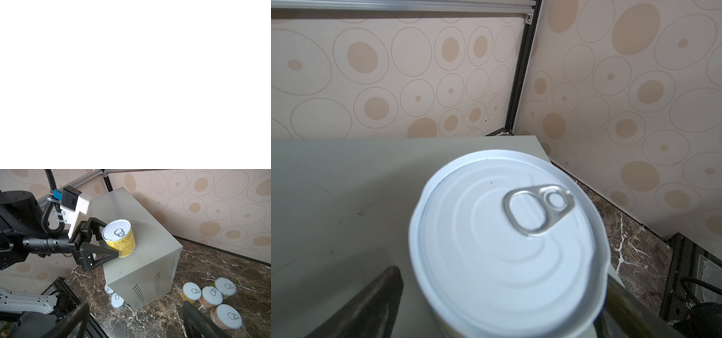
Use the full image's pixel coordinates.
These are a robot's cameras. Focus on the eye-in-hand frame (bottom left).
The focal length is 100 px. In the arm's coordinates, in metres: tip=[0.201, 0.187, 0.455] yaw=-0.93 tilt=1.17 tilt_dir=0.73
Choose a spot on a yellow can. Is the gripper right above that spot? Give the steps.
Yellow can: pixel (121, 242)
Going straight down, the gripper lands at: (155, 330)
Error right in the picture ≈ -0.038 m
Error up in the picture ≈ 0.138 m
Picture right, in the arm's axes = (cos(yaw), sin(yaw)) = (cos(-0.93), sin(-0.93)) = (0.598, -0.802)
Picture up, in the arm's axes = (-sin(yaw), cos(yaw)) = (0.802, 0.598)
Move = error right × picture right + error up × picture up = -0.038 × (0.598, -0.802) + 0.138 × (0.802, 0.598) = (0.088, 0.113) m
Target = tip + move = (0.201, 0.187) + (0.088, 0.113) = (0.289, 0.300) m
Distance to move = √(0.088² + 0.113²) = 0.143 m
Lined up (within 0.02 m)? 0.143 ≥ 0.02, so no
